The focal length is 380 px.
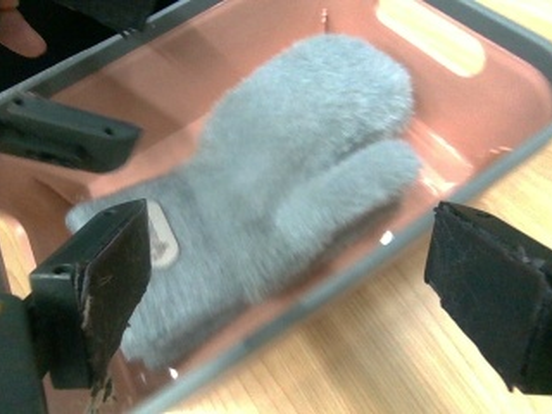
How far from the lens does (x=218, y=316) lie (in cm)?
17.0

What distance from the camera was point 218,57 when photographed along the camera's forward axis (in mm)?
263

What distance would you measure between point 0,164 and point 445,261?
238mm

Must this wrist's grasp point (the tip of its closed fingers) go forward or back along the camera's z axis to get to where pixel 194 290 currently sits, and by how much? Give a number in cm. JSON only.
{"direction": "forward", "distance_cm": 5.3}

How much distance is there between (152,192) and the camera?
189mm

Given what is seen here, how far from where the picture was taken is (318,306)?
135mm

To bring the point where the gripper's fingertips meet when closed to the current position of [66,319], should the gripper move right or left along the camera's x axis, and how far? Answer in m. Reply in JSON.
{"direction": "left", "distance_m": 0.037}

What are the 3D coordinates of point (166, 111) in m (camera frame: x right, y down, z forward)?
(-0.080, -0.070, 0.269)

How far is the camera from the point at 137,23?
0.594 ft

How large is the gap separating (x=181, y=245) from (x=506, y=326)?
0.13 meters

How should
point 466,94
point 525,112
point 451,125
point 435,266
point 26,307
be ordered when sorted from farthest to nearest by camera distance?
point 451,125, point 466,94, point 525,112, point 435,266, point 26,307

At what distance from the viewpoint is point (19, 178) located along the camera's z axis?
0.22 metres

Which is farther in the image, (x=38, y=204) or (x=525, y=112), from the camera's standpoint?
(x=38, y=204)

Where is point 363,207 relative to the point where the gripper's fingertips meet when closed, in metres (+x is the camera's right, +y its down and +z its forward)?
(0.040, -0.006, 0.071)

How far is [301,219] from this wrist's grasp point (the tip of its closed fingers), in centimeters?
7.0

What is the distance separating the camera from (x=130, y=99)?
0.808 ft

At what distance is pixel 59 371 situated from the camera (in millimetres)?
65

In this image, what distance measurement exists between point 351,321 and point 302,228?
2.76 inches

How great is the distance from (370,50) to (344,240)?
11.6cm

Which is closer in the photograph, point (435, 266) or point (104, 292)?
point (104, 292)

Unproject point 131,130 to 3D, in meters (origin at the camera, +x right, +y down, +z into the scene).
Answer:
(-0.049, -0.026, 0.124)

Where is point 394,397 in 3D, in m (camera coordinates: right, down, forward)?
(0.060, 0.097, 0.195)

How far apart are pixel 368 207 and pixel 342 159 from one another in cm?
3.0

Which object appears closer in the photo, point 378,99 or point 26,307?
point 26,307

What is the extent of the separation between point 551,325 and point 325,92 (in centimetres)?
16.4

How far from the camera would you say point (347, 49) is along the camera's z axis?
222mm

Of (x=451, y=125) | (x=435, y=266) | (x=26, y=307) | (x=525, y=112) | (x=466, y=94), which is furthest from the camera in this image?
(x=451, y=125)
